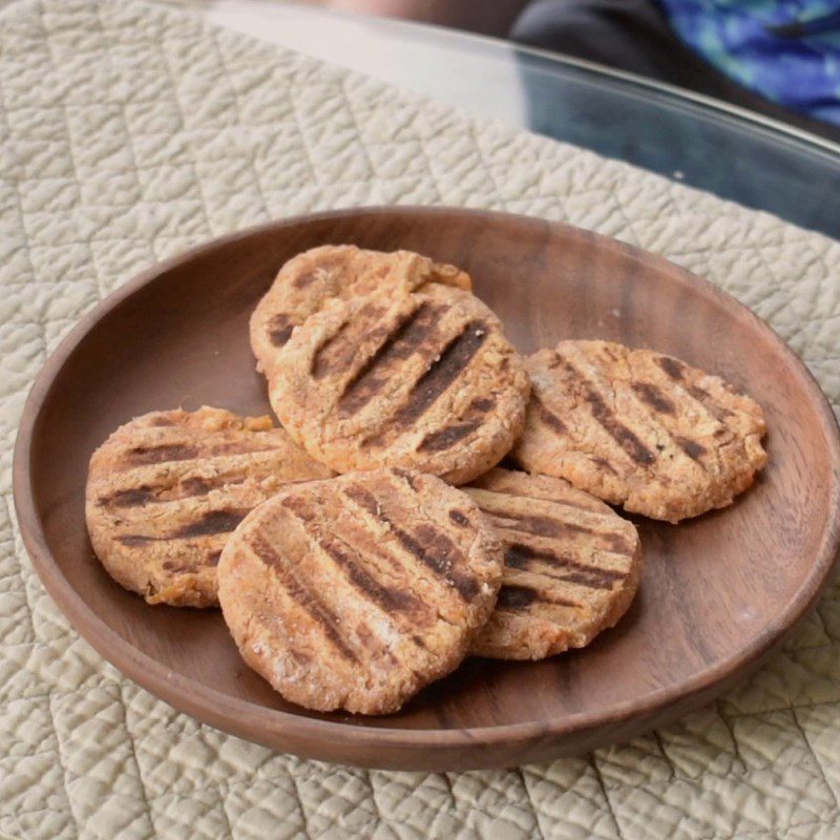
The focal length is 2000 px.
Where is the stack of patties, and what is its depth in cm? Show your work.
Position in the image: (392, 492)
Edges: (92, 529), (764, 429)
Size in the image = sqrt((764 - 92)^2 + (529 - 429)^2) = 679 px
Actual size ≈ 18.5 cm
Distance = focal length * actual size / size in the image = 2000 * 18.5 / 679 = 54.5 cm
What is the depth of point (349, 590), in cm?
50.3
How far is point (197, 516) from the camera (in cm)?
53.4
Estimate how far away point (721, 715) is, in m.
0.537
